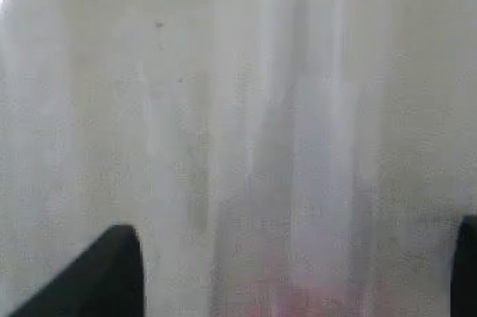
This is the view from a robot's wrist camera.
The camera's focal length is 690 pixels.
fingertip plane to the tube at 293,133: 0.01 m.
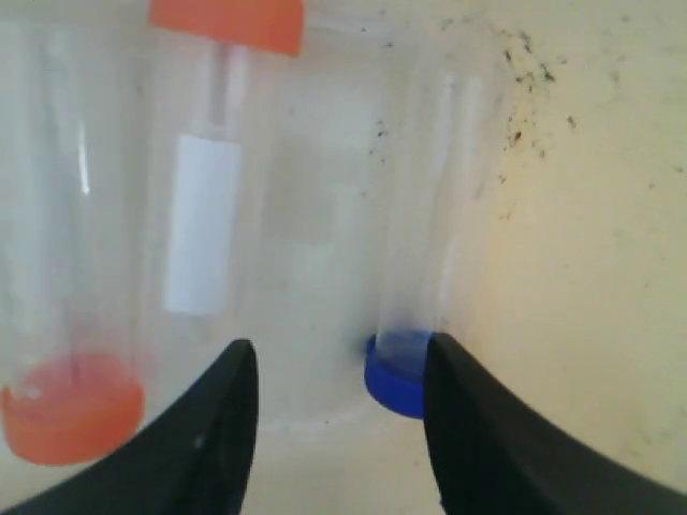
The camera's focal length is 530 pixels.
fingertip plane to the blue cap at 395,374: 0.03 m.
